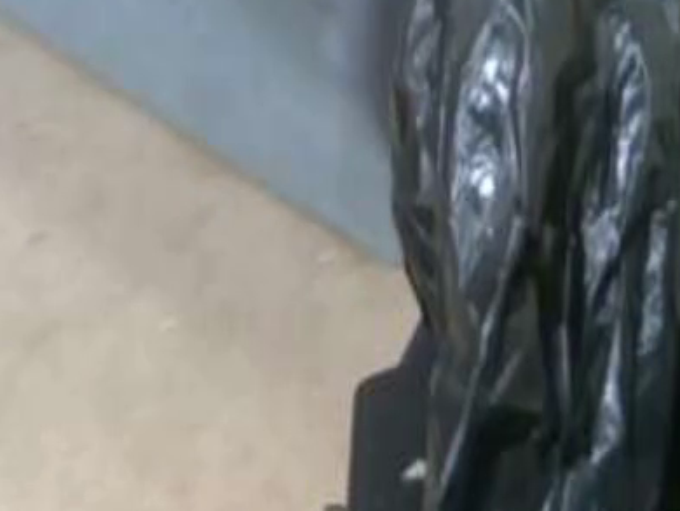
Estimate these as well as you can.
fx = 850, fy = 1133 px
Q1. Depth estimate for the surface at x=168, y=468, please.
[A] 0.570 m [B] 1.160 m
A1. [A]

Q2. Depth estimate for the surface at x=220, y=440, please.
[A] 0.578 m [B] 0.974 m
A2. [A]

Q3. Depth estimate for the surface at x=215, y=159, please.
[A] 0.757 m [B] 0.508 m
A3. [A]

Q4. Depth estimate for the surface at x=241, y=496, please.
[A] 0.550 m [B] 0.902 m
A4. [A]

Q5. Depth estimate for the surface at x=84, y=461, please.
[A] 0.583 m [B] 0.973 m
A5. [A]

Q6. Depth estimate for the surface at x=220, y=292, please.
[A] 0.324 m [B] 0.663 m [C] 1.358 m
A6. [B]

